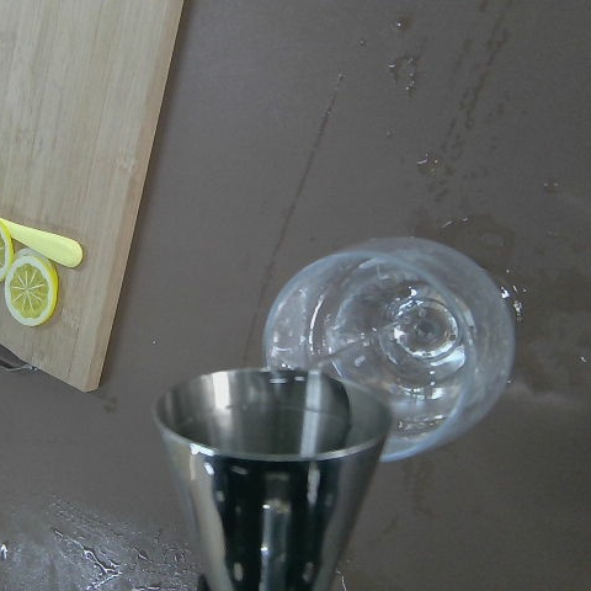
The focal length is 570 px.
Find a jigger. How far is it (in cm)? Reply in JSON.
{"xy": [241, 443], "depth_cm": 17.9}
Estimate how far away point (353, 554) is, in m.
0.375
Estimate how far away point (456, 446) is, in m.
0.340
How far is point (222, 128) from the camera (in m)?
0.409
